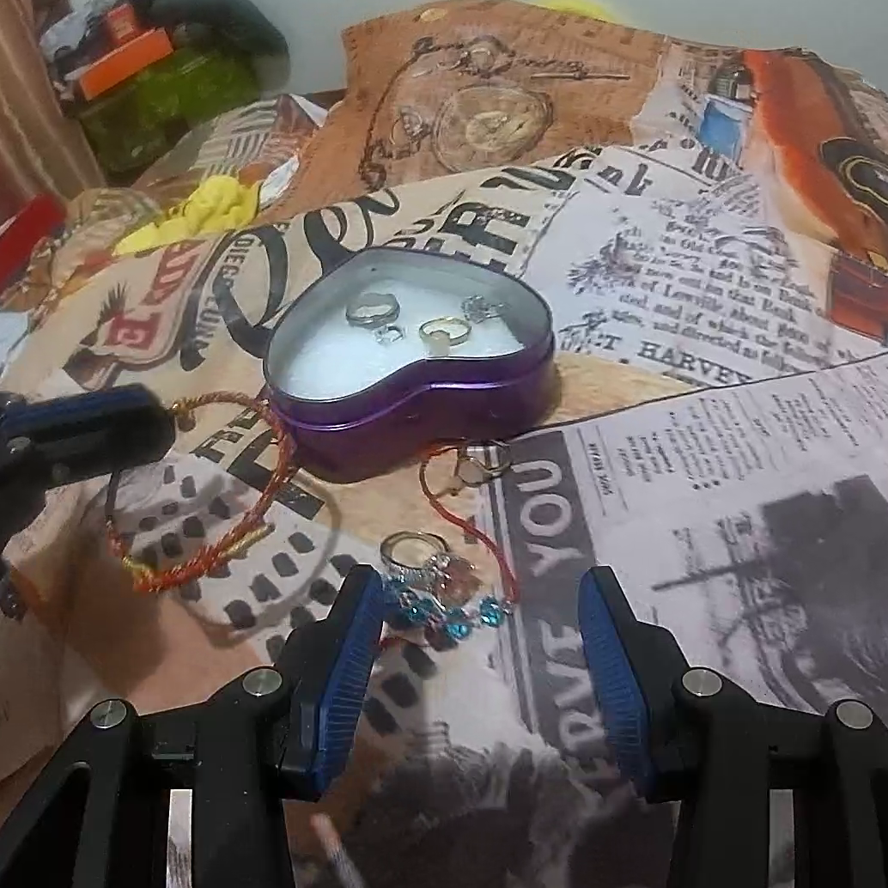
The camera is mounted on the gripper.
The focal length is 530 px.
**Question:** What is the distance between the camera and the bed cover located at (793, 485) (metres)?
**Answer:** 0.158 metres.

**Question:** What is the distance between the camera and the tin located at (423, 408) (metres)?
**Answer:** 0.171 metres.

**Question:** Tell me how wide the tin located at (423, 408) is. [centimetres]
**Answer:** 10.0 centimetres.

